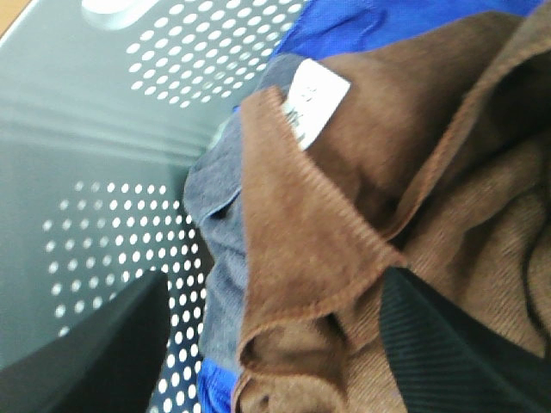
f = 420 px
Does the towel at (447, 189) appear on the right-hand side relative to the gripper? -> Yep.
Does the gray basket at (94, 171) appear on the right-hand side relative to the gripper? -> Nope.
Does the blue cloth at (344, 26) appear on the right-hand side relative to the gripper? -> Yep.
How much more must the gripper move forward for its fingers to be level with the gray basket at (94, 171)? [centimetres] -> 12.8 centimetres forward.
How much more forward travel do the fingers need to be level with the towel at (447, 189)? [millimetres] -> The towel at (447, 189) is 43 millimetres ahead.
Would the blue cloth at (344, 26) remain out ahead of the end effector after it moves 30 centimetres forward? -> Nope.
